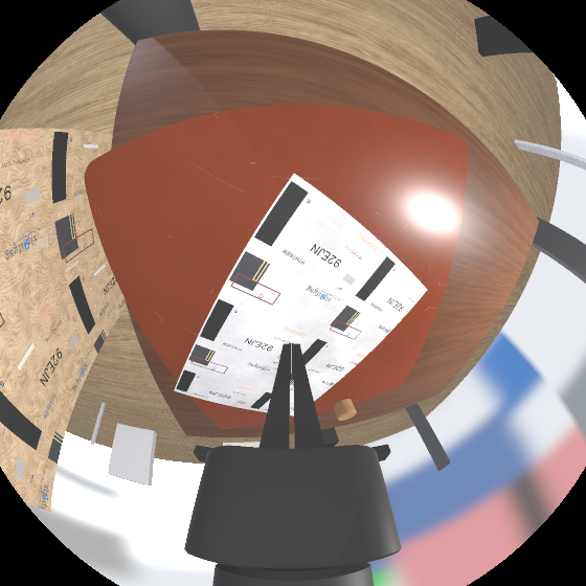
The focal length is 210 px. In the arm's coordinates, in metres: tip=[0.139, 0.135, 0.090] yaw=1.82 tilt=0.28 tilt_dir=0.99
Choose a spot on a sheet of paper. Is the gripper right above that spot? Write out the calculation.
Sheet of paper: at (300, 299)
Where the gripper would land: (284, 319)
Offset right in the image ≈ 0.017 m
Offset up in the image ≈ 0.022 m
Image right, in the arm's axes = (cos(yaw), sin(yaw)) = (cos(1.82), sin(1.82)) = (-0.247, 0.969)
Image up, in the arm's axes = (-sin(yaw), cos(yaw)) = (-0.969, -0.247)
Move = offset right * image right + offset up * image up = 0.017 * (-0.247, 0.969) + 0.022 * (-0.969, -0.247) = (-0.026, 0.011) m
Goal = tip + move = (0.139, 0.135) + (-0.026, 0.011) = (0.113, 0.146) m
Distance to move = sqrt((-0.026)^2 + 0.011^2) = 0.028 m
Lined up (within 0.02 m)? 0.028 >= 0.02, so no
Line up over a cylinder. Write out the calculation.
Cylinder: at (344, 409)
Where the gripper would land: (284, 319)
Offset right in the image ≈ 0.096 m
Offset up in the image ≈ -0.203 m
Image right, in the arm's axes = (cos(yaw), sin(yaw)) = (cos(1.82), sin(1.82)) = (-0.247, 0.969)
Image up, in the arm's axes = (-sin(yaw), cos(yaw)) = (-0.969, -0.247)
Move = offset right * image right + offset up * image up = 0.096 * (-0.247, 0.969) + (-0.203) * (-0.969, -0.247) = (0.173, 0.143) m
Goal = tip + move = (0.139, 0.135) + (0.173, 0.143) = (0.312, 0.278) m
Distance to move = sqrt(0.173^2 + 0.143^2) = 0.224 m
Lined up already (within 0.02 m)? 0.224 >= 0.02, so no
